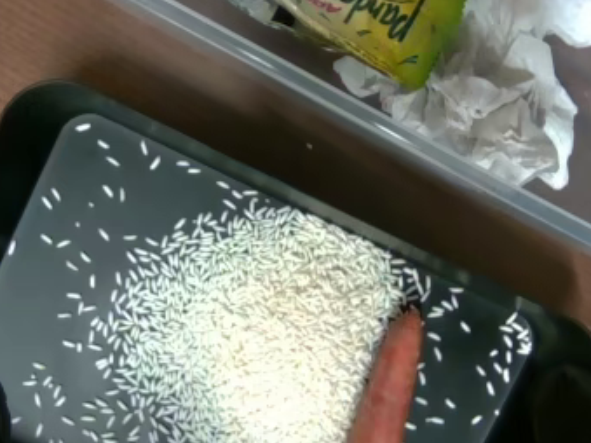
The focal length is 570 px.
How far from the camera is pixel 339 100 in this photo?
9.56 inches

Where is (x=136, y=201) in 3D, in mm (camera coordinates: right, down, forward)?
(-74, -9, 259)

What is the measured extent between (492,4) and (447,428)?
0.195 meters

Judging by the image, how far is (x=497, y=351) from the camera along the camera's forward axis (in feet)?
0.915

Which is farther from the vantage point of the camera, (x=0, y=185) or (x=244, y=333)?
(x=244, y=333)

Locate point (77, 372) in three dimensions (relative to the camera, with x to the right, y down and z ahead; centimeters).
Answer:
(-10.3, 7.1, 26.4)

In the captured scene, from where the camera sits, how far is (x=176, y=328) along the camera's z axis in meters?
0.265

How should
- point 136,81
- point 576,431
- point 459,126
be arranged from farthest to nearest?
point 136,81
point 459,126
point 576,431

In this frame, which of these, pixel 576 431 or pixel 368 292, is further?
pixel 368 292

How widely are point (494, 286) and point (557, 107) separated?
8.5 centimetres

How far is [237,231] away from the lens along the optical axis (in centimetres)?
26.3

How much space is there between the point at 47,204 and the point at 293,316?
125 mm

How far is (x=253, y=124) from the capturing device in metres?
0.264

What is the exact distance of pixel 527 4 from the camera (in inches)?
9.13

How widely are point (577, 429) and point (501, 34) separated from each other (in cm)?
18.1

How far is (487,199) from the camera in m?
0.274

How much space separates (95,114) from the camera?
254 millimetres

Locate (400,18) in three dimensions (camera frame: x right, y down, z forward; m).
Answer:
(0.044, -0.086, 0.239)

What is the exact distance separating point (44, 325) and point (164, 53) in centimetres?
13.9

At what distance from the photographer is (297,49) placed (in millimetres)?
255

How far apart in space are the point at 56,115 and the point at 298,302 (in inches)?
5.47

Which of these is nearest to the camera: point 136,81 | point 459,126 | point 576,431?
point 576,431

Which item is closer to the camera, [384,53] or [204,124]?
[384,53]
